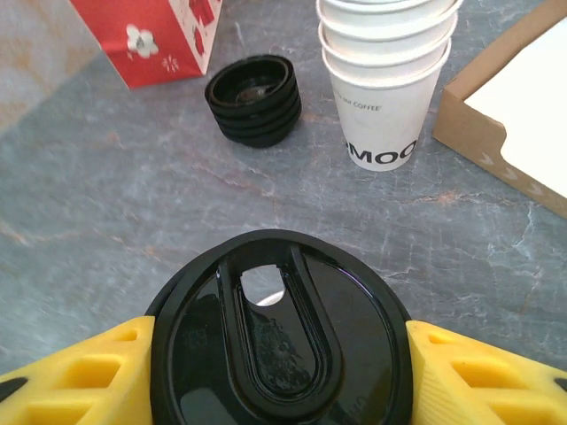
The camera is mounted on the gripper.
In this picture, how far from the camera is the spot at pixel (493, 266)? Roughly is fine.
The spot at pixel (493, 266) sits about 256 mm away.
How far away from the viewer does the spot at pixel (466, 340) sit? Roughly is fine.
It's roughly 79 mm from the lens.
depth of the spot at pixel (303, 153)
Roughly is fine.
That's 347 mm.
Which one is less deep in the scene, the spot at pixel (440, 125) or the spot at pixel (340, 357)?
The spot at pixel (340, 357), it seems.
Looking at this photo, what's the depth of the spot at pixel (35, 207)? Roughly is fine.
Around 381 mm.
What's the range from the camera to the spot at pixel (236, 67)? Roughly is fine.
It's about 355 mm away.
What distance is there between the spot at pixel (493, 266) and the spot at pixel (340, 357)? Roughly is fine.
Approximately 219 mm.
